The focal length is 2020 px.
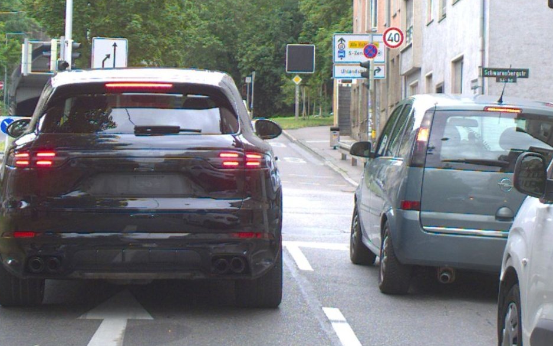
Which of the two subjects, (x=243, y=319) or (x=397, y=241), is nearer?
(x=243, y=319)

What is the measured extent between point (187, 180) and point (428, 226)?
2788 mm

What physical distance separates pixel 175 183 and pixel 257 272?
82cm

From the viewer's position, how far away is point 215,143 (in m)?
13.1

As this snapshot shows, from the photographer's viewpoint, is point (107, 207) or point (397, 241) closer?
point (107, 207)

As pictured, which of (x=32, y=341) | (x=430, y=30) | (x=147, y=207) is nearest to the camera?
(x=32, y=341)

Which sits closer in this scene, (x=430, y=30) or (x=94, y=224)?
(x=94, y=224)

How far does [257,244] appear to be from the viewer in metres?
13.2

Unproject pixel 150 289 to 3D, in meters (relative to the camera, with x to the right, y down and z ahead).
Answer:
(-0.86, 0.79, 13.81)

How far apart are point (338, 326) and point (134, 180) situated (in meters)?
1.64

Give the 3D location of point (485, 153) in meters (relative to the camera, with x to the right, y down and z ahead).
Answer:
(1.61, -0.15, 15.59)

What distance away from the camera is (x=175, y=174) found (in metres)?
13.1

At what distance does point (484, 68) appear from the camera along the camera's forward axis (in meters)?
49.0

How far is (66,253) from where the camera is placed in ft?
43.3

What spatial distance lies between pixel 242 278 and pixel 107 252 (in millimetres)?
1081

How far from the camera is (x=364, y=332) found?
1310 centimetres

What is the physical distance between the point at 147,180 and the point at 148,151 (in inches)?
7.5

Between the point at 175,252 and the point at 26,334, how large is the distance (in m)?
1.13

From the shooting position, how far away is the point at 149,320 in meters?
13.4

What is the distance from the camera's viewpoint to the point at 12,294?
1374cm

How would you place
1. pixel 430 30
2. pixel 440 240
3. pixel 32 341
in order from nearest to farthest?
1. pixel 32 341
2. pixel 440 240
3. pixel 430 30

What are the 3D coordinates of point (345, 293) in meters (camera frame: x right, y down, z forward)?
(0.52, 0.91, 15.45)

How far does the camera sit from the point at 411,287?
1557cm
